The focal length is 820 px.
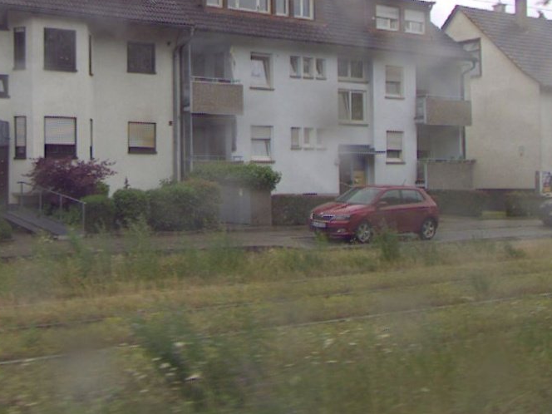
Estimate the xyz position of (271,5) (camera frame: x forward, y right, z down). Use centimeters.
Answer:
(3362, -20, -783)

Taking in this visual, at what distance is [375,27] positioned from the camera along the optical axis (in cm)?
3704

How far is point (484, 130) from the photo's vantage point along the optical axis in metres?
47.3

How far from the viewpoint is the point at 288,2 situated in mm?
34178

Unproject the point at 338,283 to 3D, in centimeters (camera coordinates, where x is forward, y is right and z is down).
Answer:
(1120, 77, 95)

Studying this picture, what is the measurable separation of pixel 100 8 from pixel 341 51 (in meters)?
12.8

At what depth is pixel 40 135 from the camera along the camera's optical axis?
25250mm

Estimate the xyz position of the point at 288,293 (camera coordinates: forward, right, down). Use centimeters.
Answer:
(1010, 12, 99)

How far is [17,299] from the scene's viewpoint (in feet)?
29.5

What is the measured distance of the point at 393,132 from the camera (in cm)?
3818

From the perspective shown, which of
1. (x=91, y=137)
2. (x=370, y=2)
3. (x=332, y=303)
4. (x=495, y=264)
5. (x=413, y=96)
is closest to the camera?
(x=332, y=303)

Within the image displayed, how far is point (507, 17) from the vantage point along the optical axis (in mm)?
49641

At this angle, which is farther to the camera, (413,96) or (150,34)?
(413,96)

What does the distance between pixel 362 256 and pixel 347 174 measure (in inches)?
858

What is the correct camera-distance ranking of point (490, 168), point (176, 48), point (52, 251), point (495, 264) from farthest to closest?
point (490, 168) → point (176, 48) → point (495, 264) → point (52, 251)

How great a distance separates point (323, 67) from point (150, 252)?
23.6 meters

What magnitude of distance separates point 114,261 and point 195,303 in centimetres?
378

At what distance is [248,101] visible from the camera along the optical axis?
3221 cm

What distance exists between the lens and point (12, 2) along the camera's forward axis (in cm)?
2478

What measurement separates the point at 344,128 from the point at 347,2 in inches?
223

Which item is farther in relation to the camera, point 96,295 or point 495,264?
point 495,264

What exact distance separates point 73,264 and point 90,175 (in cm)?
1357

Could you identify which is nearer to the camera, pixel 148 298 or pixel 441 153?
pixel 148 298
